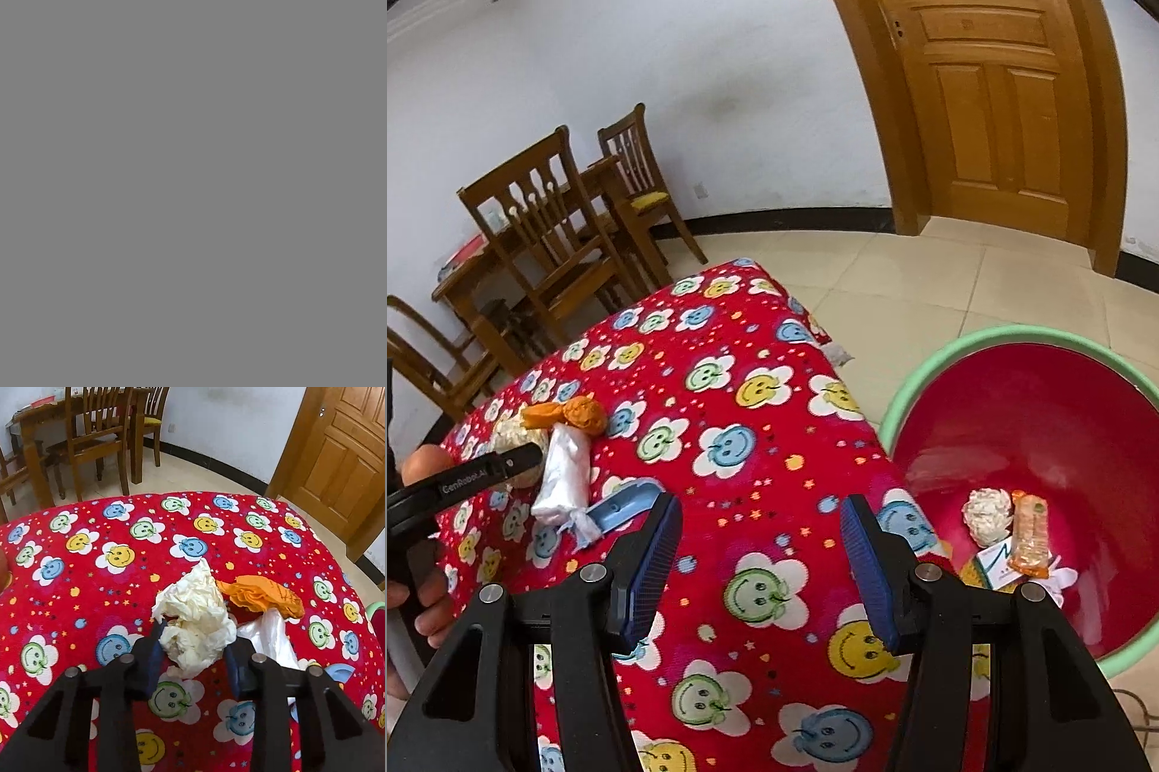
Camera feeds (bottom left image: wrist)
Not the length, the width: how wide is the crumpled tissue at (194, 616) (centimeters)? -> 3.8
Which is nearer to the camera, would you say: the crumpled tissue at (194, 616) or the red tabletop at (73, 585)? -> crumpled tissue
